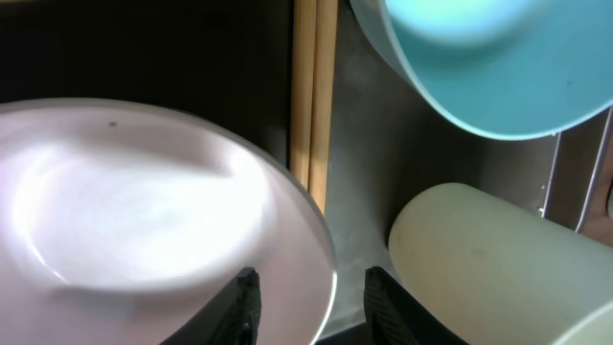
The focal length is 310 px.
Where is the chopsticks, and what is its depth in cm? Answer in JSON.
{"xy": [313, 96], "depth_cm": 11.8}
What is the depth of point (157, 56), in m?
0.099
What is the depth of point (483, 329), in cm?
9.6
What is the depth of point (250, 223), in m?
0.132
